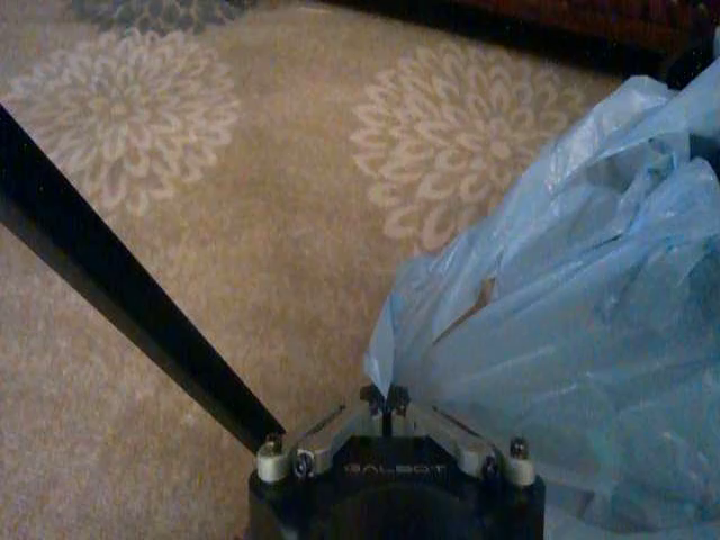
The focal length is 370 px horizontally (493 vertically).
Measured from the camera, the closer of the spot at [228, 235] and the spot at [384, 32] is the spot at [228, 235].
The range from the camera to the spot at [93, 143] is 48 cm.
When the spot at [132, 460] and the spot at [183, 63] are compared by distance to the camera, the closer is the spot at [132, 460].
